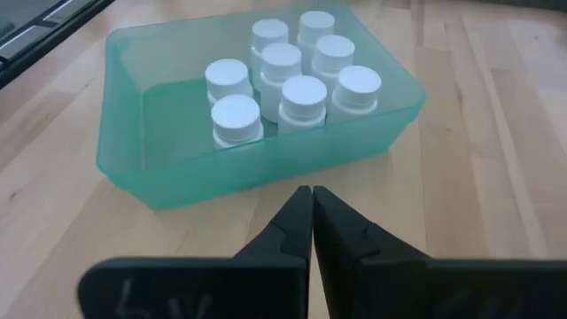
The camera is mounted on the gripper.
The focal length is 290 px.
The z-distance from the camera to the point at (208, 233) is 23.0 centimetres.
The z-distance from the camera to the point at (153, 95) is 32.7 centimetres.
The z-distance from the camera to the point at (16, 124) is 29.7 centimetres.
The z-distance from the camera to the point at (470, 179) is 26.7 centimetres.
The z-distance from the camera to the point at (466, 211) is 24.6 centimetres.
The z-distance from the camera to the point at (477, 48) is 40.1 centimetres.
